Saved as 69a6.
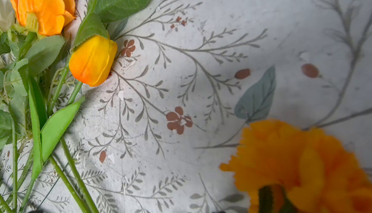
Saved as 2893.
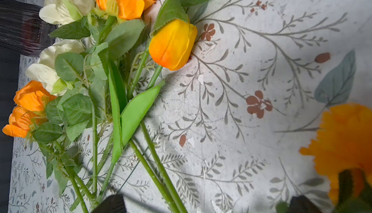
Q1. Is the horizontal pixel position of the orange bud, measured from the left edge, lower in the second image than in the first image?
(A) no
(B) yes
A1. A

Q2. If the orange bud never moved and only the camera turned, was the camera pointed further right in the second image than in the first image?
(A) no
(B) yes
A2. A

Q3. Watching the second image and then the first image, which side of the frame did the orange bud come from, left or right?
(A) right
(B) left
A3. A

